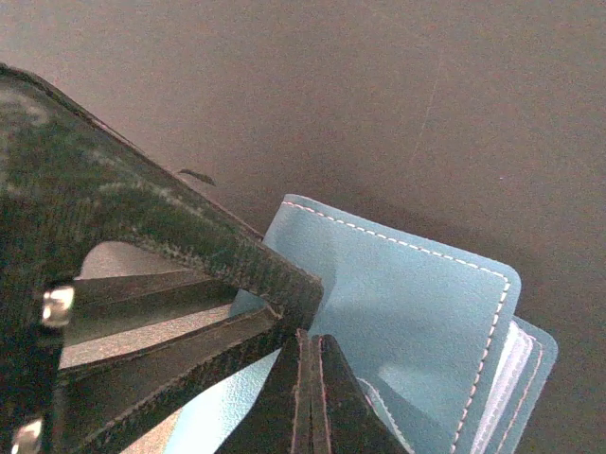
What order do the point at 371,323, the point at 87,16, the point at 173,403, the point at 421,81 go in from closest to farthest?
the point at 173,403
the point at 371,323
the point at 421,81
the point at 87,16

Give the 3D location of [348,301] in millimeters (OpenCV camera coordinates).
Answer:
(13, 19, 96)

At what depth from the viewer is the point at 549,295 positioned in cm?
9.8

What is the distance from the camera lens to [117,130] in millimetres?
141

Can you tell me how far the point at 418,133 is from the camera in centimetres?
11.5

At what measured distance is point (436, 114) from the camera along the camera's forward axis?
114mm

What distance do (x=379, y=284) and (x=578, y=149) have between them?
0.07 m

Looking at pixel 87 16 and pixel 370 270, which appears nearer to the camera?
pixel 370 270

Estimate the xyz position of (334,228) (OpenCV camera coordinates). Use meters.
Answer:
(0.010, 0.000, 0.100)

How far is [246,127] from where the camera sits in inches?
5.08

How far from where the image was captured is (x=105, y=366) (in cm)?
6.9

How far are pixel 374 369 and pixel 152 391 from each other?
5.2cm

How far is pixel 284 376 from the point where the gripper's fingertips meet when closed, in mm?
24

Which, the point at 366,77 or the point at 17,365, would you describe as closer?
the point at 17,365

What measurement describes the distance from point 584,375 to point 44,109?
12.4cm

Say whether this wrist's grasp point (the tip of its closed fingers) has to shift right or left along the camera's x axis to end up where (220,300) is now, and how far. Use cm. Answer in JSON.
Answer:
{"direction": "left", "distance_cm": 2.5}

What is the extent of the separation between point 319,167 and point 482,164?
0.05 meters

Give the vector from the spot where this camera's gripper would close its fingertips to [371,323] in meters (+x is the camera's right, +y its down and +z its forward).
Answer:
(0.016, -0.009, -0.001)

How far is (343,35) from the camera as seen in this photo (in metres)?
0.13

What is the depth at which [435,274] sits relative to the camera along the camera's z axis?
9.2cm

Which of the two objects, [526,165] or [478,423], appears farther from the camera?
[526,165]

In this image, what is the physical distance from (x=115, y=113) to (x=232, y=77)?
0.162ft

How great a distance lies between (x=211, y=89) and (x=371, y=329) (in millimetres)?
101

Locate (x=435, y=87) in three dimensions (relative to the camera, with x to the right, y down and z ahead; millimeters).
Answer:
(43, -44, 116)

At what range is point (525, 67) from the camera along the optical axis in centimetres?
11.1

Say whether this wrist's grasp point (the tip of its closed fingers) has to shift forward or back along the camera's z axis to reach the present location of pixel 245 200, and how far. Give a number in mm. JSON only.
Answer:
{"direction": "forward", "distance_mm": 28}

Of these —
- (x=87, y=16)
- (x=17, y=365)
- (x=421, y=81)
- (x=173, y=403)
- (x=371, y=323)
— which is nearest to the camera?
(x=17, y=365)
